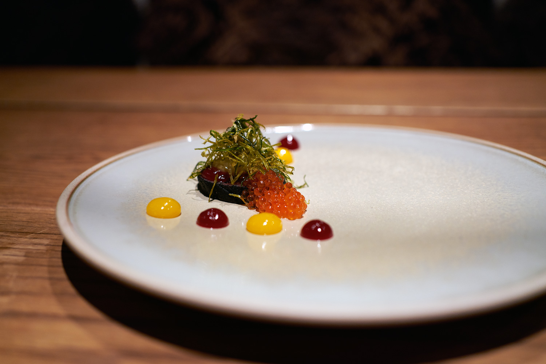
Find the distance between the orange caviar cluster at column 273, row 196 and the food mound at column 247, row 171. [centimetres] No need to be exact. Digits only.
3
camera to the crispy fried herb garnish at column 241, row 151 distance pls
[centimetres] No need to be exact. Digits only.
30
Depth of the small yellow puree dab at column 264, row 224 from the viewer in centimetres? No need to be exact. Digits only.
24
what's the real distance the dark food base at column 220, row 190 to the crispy fried herb garnish at column 241, row 151
[centimetres] No need to be exact. Digits only.
3
Checking: how far is the orange caviar cluster at column 273, row 196 from my camera right now in centimetres? No need to be exact. Digits only.
26
How far from the small yellow puree dab at column 264, row 224 is the yellow sauce dot at column 163, row 208 in centimetres? No need to be exact. Digits only.
5
Along the viewing direction, how far away is the dark food base at column 220, row 190 in centimetres? No need to be exact. Digits only.
28
